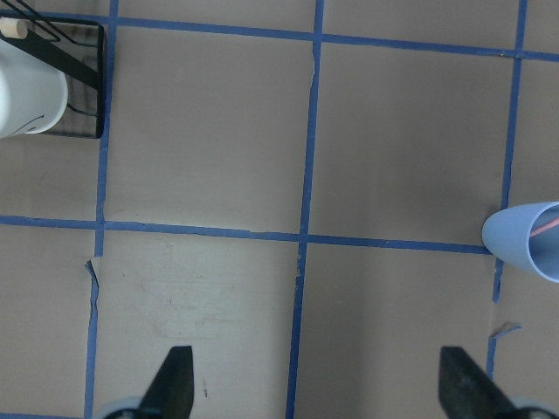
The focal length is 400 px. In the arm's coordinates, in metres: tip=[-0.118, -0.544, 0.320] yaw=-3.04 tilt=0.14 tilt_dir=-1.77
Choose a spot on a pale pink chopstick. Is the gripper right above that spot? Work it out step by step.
Pale pink chopstick: at (540, 230)
Where the gripper would land: (283, 264)
Offset right in the picture ≈ 0.267 m
Offset up in the picture ≈ 0.035 m
Picture right, in the arm's axes = (cos(yaw), sin(yaw)) = (cos(-3.04), sin(-3.04)) = (-0.995, -0.101)
Picture up, in the arm's axes = (-sin(yaw), cos(yaw)) = (0.101, -0.995)
Move = offset right × picture right + offset up × picture up = 0.267 × (-0.995, -0.101) + 0.035 × (0.101, -0.995) = (-0.262, -0.062) m
Target = tip + move = (-0.118, -0.544) + (-0.262, -0.062) = (-0.380, -0.606) m
Length of the move = √((-0.262)² + (-0.062)²) = 0.269 m
Lined up (within 0.02 m)? 0.269 ≥ 0.02, so no
